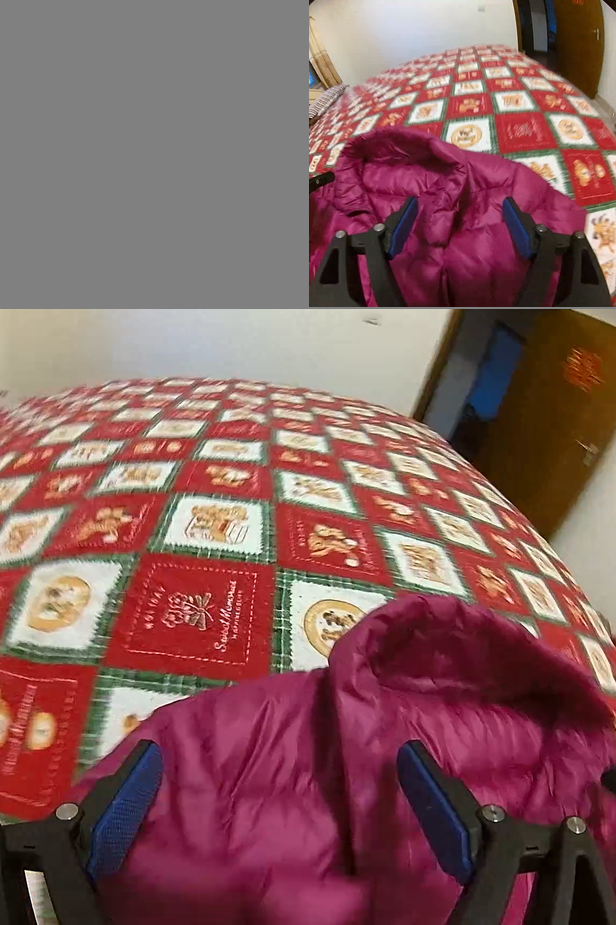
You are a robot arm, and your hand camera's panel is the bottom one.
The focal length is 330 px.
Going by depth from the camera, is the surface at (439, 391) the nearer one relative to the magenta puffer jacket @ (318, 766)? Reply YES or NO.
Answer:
NO.
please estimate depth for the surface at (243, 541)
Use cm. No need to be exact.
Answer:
Roughly 24 cm.
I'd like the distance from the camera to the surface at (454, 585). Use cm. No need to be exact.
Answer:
Roughly 28 cm.
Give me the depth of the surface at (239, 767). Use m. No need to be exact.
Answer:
Roughly 0.12 m.
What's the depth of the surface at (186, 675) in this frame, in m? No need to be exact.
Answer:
Roughly 0.16 m.
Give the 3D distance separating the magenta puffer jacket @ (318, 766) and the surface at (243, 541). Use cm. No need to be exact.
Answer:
Roughly 17 cm.
